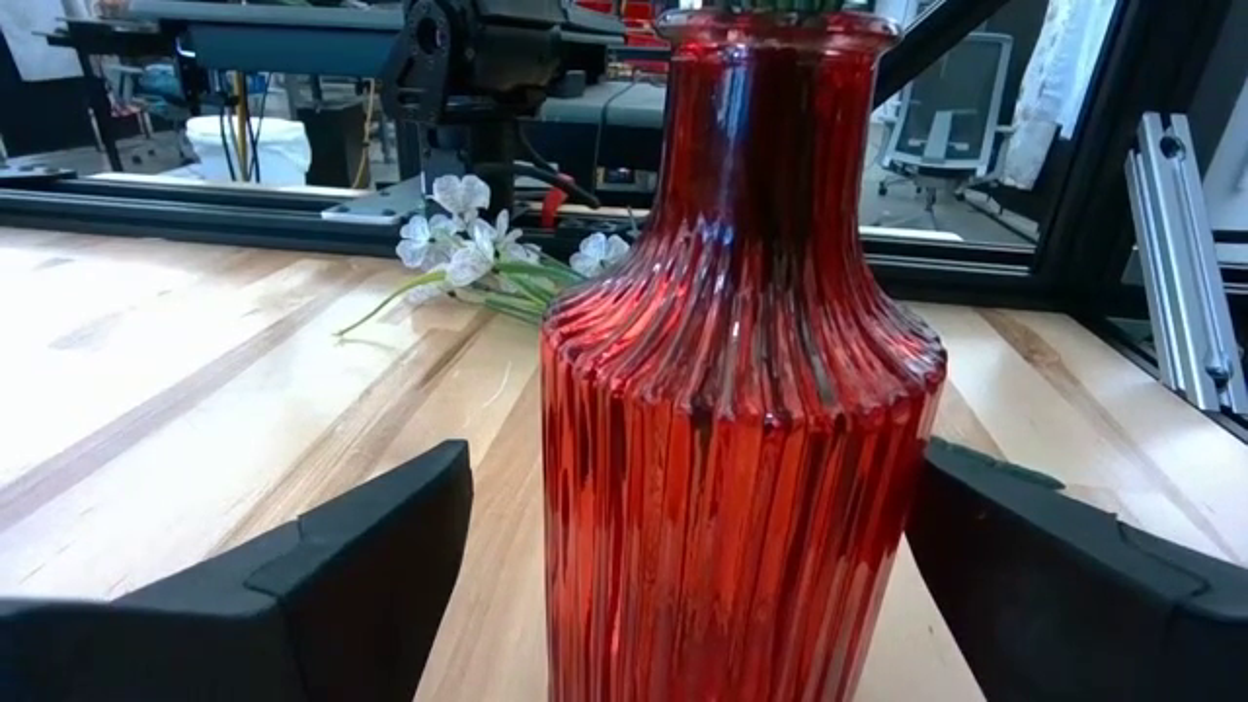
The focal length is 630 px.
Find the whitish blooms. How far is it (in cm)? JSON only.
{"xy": [468, 262], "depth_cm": 28.5}
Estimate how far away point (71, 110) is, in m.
3.611
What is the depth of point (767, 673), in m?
0.085
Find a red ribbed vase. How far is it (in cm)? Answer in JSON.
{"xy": [741, 390], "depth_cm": 7.2}
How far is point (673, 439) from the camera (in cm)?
7.2
